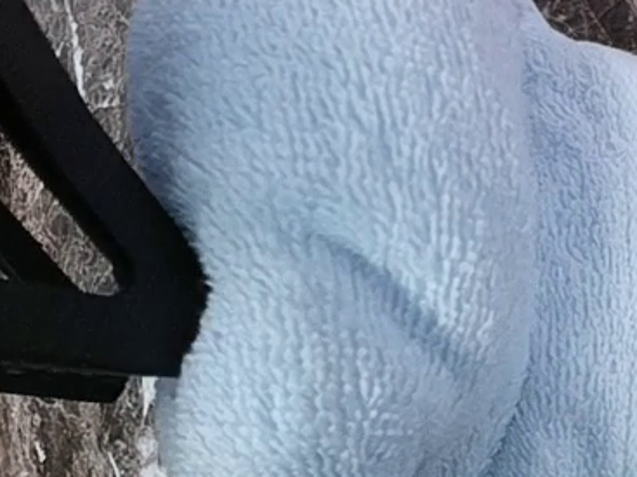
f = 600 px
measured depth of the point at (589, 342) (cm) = 9.6
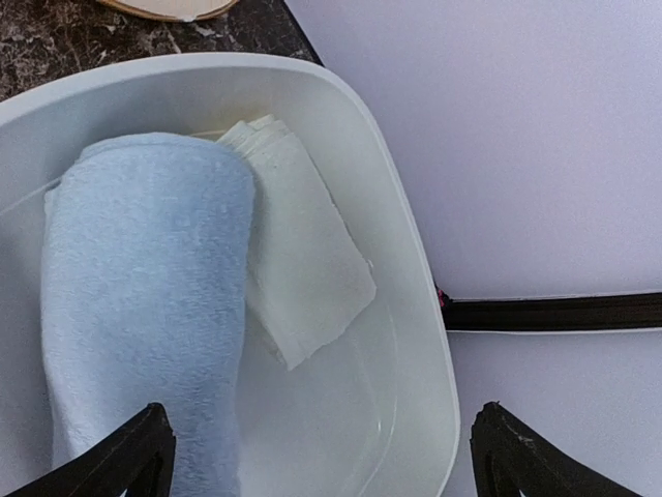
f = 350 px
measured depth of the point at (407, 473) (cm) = 26.8
